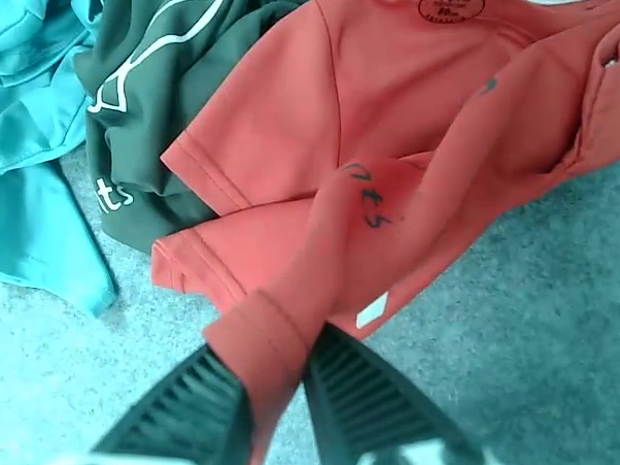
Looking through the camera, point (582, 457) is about 0.24m away.
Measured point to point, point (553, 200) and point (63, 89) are 0.25m apart.
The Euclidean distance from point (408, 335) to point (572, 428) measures 0.09m.
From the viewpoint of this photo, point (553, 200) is 0.23m away.
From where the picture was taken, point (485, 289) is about 0.24m away.
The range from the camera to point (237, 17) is 0.21m.
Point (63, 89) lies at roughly 0.25m from the camera.
